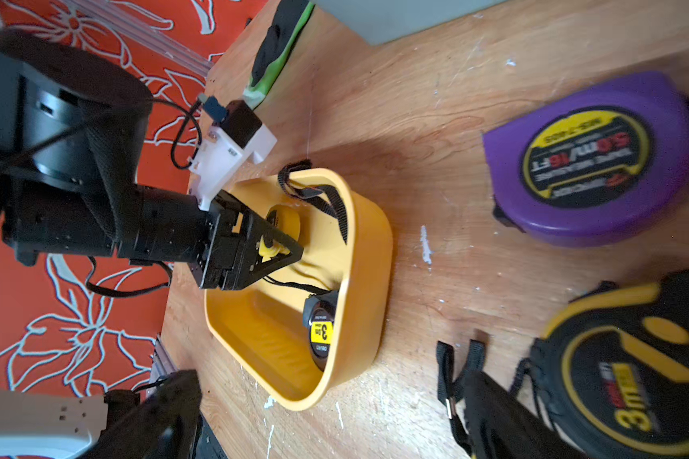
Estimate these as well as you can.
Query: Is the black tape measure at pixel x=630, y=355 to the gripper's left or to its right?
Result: Looks like right.
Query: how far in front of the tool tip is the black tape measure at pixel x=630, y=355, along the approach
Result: Close to 0.9 cm.
